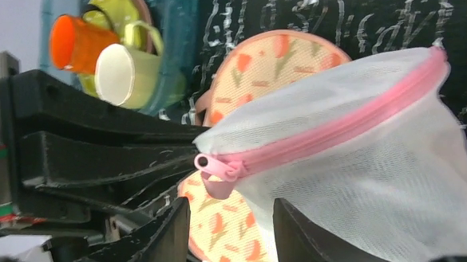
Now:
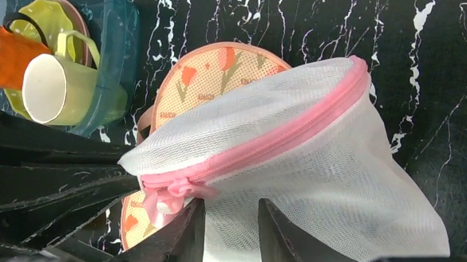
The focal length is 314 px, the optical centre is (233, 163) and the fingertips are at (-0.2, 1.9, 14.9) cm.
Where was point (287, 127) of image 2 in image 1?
[340, 122]
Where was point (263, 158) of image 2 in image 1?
[311, 149]
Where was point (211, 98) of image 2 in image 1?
[264, 85]
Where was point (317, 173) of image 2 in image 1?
[366, 168]
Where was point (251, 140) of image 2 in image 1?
[303, 132]
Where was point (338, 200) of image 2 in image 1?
[388, 197]
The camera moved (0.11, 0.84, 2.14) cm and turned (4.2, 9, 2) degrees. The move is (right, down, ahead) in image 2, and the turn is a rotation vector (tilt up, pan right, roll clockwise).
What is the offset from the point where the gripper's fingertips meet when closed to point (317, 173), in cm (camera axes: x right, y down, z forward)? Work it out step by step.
In image 1: (366, 168)
Lens distortion: small
Corrected for the turn = (366, 168) rotated by (-4.2, -9, -2) degrees = (312, 187)
Shift in y = 187 − 173 = 14 px
Pixels from centre = 187 − 163 = 24 px
Depth = (focal length × move down − pixels from centre × move ahead) / shift = (314 × 0.84 − 24 × 2.14) / 14 = (263.76 − 51.36) / 14 = 212.4 / 14 = 15.2 cm
Right of the camera = (x − centre x) × depth / focal length = (317 − 233) × 15.2 / 314 = 4.1 cm
Down from the camera = (y − centre y) × depth / focal length = (173 − 163) × 15.2 / 314 = 0.5 cm
Offset = (right, down, depth) − fingertips = (4.1, 0.5, 15.2) − (-0.2, 1.9, 14.9) = (4.3, -1.4, 0.3) cm
Between the fingers? maybe
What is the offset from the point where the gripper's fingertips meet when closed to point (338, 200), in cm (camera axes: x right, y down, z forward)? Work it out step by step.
In image 1: (388, 197)
Lens distortion: too large to triangulate
Estimated depth ≈ 16.1 cm
Right of the camera = (x − centre x) × depth / focal length = (338 − 233) × 16.1 / 314 = 5.4 cm
Down from the camera = (y − centre y) × depth / focal length = (200 − 163) × 16.1 / 314 = 1.9 cm
Offset = (right, down, depth) − fingertips = (5.4, 1.9, 16.1) − (-0.2, 1.9, 14.9) = (5.6, 0.0, 1.2) cm
Between the fingers? no
